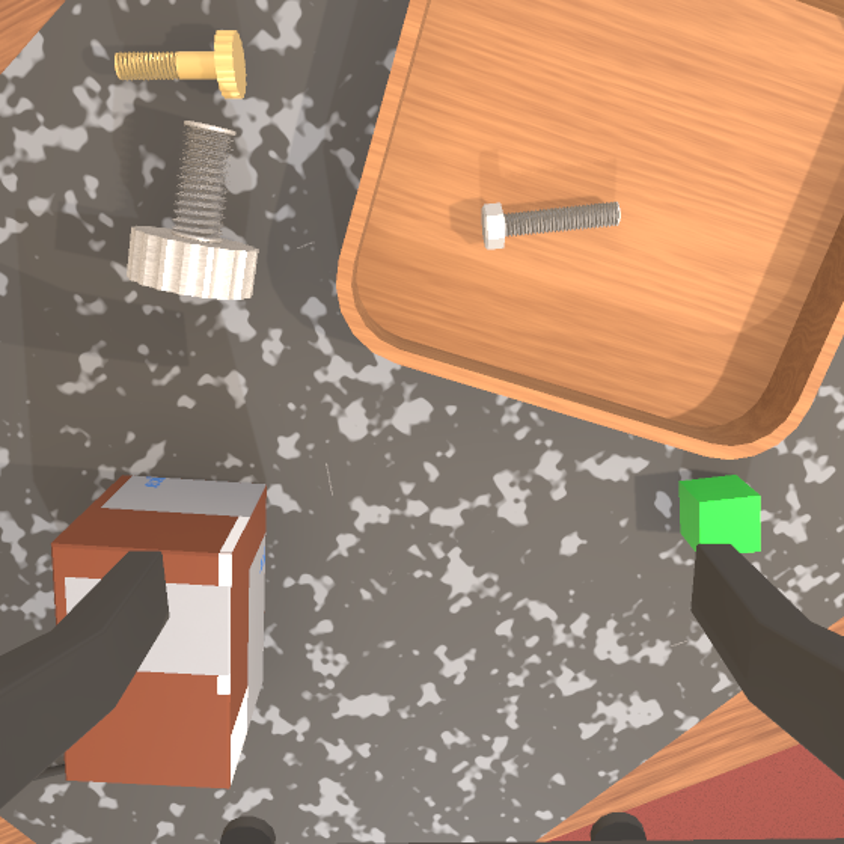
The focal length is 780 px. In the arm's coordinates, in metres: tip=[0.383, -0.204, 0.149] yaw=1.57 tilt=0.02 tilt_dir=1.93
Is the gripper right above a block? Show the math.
Block: pixel (721, 513)
Going straight down, the gripper lands at: (421, 408)
Gap right in the picture ~ 0.103 m
Gap up in the picture ~ -0.034 m
Picture right, in the arm's axes = (cos(yaw), sin(yaw)) = (cos(1.57), sin(1.57)) = (0.001, 1.000)
Picture up, in the arm's axes = (-sin(yaw), cos(yaw)) = (-1.000, 0.001)
Move = gap right * picture right + gap up * picture up = 0.103 * (0.001, 1.000) + (-0.034) * (-1.000, 0.001) = (0.034, 0.103) m
Target = tip + move = (0.383, -0.204) + (0.034, 0.103) = (0.417, -0.101) m
Distance to move = sqrt(0.034**2 + 0.103**2) = 0.108 m
Lined up (within 0.02 m)? 0.108 >= 0.02, so no
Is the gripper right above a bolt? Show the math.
Bolt: pixel (544, 220)
Going straight down, the gripper lands at: (421, 408)
Gap right in the picture ~ 0.040 m
Gap up in the picture ~ 0.065 m
Picture right, in the arm's axes = (cos(yaw), sin(yaw)) = (cos(1.57), sin(1.57)) = (0.001, 1.000)
Picture up, in the arm's axes = (-sin(yaw), cos(yaw)) = (-1.000, 0.001)
Move = gap right * picture right + gap up * picture up = 0.040 * (0.001, 1.000) + 0.065 * (-1.000, 0.001) = (-0.065, 0.040) m
Target = tip + move = (0.383, -0.204) + (-0.065, 0.040) = (0.318, -0.164) m
Distance to move = sqrt((-0.065)**2 + 0.040**2) = 0.076 m
Lined up (within 0.02 m)? 0.076 >= 0.02, so no
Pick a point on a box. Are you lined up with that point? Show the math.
Box: pixel (202, 636)
Going straight down, the gripper lands at: (421, 408)
Gap right in the picture ~ -0.068 m
Gap up in the picture ~ -0.054 m
Picture right, in the arm's axes = (cos(yaw), sin(yaw)) = (cos(1.57), sin(1.57)) = (0.001, 1.000)
Picture up, in the arm's axes = (-sin(yaw), cos(yaw)) = (-1.000, 0.001)
Move = gap right * picture right + gap up * picture up = -0.068 * (0.001, 1.000) + (-0.054) * (-1.000, 0.001) = (0.054, -0.068) m
Target = tip + move = (0.383, -0.204) + (0.054, -0.068) = (0.437, -0.272) m
Distance to move = sqrt(0.054**2 + (-0.068)**2) = 0.087 m
Lined up (within 0.02 m)? 0.087 >= 0.02, so no
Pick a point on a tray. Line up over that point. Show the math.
Tray: pixel (688, 177)
Going straight down, the gripper lands at: (421, 408)
Gap right in the picture ~ 0.089 m
Gap up in the picture ~ 0.078 m
Picture right, in the arm's axes = (cos(yaw), sin(yaw)) = (cos(1.57), sin(1.57)) = (0.001, 1.000)
Picture up, in the arm's axes = (-sin(yaw), cos(yaw)) = (-1.000, 0.001)
Move = gap right * picture right + gap up * picture up = 0.089 * (0.001, 1.000) + 0.078 * (-1.000, 0.001) = (-0.078, 0.089) m
Target = tip + move = (0.383, -0.204) + (-0.078, 0.089) = (0.305, -0.115) m
Distance to move = sqrt((-0.078)**2 + 0.089**2) = 0.118 m
Lined up already (within 0.02 m)? 0.118 >= 0.02, so no
